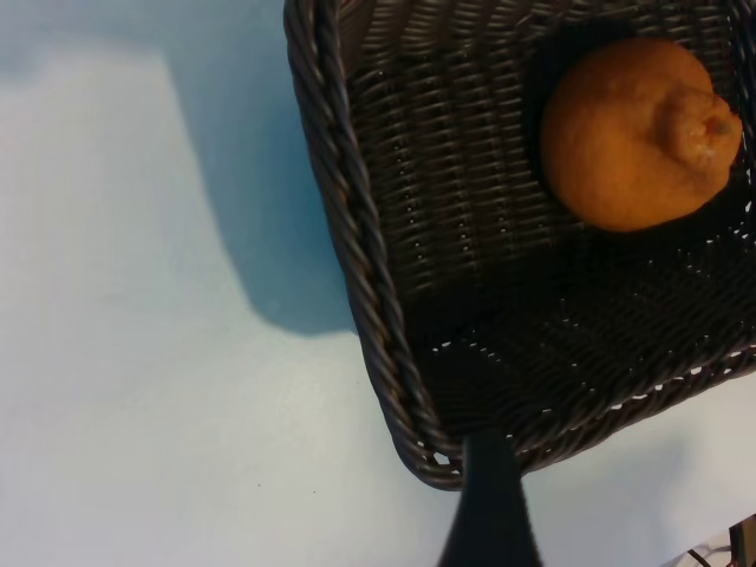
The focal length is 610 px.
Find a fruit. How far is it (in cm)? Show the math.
Pixel: (642, 141)
Endpoints: (582, 60), (685, 214)
Span in pixels = √((685 - 582)² + (214 - 60)²) = 185 px
Physical span ≈ 9.0 cm
Depth = focal length × physical span / span in pixels = 610 × 9.0 / 185 = 29.7 cm
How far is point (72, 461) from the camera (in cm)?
28.5
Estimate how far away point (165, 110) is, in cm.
26.8
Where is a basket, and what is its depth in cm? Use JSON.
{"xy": [534, 325], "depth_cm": 31.9}
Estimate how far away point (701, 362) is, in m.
0.277
